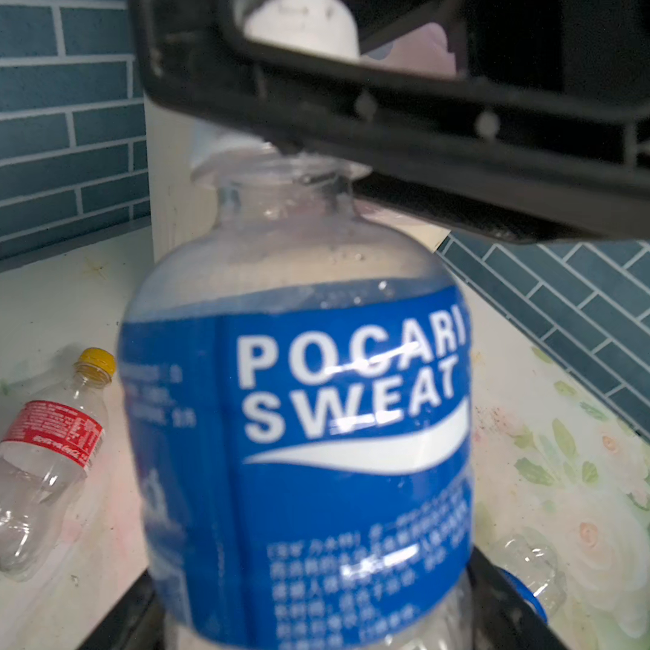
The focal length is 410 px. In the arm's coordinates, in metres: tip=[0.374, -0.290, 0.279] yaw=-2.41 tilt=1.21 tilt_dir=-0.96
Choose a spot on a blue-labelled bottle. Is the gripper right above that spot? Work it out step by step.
Blue-labelled bottle: at (302, 434)
Where the gripper would land: (318, 551)
Error right in the picture ≈ -0.019 m
Error up in the picture ≈ 0.002 m
Picture right, in the arm's axes = (cos(yaw), sin(yaw)) = (cos(-2.41), sin(-2.41)) = (-0.744, -0.668)
Picture up, in the arm's axes = (-sin(yaw), cos(yaw)) = (0.668, -0.744)
Move = error right × picture right + error up × picture up = -0.019 × (-0.744, -0.668) + 0.002 × (0.668, -0.744) = (0.015, 0.011) m
New position = tip + move = (0.374, -0.290) + (0.015, 0.011) = (0.389, -0.279) m
Distance to move = √(0.015² + 0.011²) = 0.019 m
Lined up (within 0.02 m)? 0.019 < 0.02, so yes
